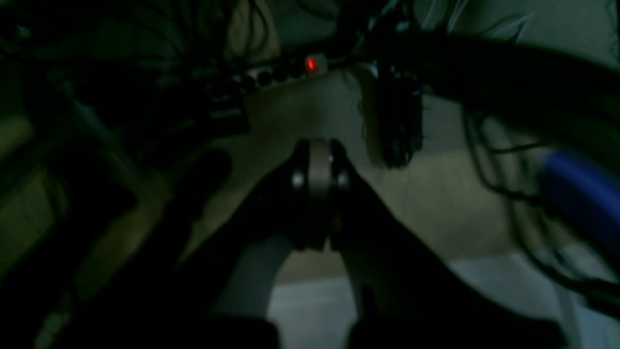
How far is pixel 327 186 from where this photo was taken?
0.310 feet

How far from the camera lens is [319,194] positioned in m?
0.095
